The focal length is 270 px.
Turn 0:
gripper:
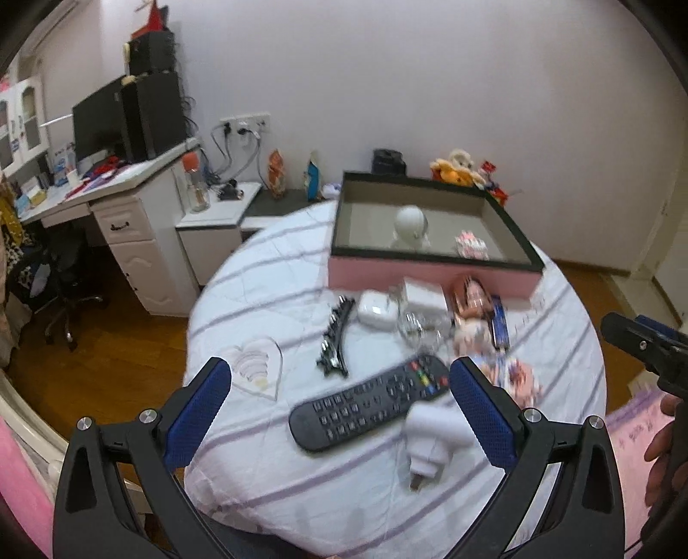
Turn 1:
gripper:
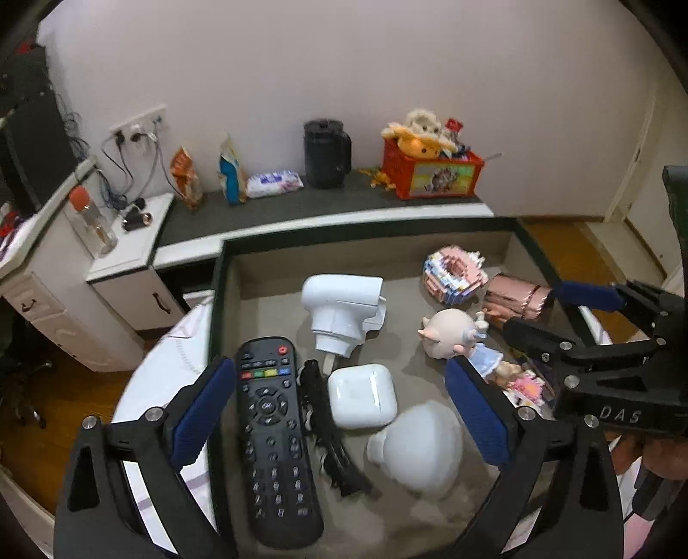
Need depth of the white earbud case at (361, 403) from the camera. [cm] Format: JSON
{"estimate_cm": 15.0}

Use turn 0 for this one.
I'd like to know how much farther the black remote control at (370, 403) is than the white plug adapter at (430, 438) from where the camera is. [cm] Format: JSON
{"estimate_cm": 4.2}

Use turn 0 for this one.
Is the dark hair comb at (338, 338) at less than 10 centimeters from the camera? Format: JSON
{"estimate": false}

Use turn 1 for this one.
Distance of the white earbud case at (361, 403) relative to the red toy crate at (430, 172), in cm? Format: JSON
{"estimate_cm": 82.8}

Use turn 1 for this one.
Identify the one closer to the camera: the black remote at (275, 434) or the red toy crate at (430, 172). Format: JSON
{"estimate": "black remote"}

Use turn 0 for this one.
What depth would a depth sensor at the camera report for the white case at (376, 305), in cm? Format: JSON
{"estimate_cm": 27.3}

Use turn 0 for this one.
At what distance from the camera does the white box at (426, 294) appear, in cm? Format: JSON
{"estimate_cm": 27.8}

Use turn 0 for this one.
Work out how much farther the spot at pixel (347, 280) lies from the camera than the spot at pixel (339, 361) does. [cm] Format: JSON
{"estimate_cm": 6.8}

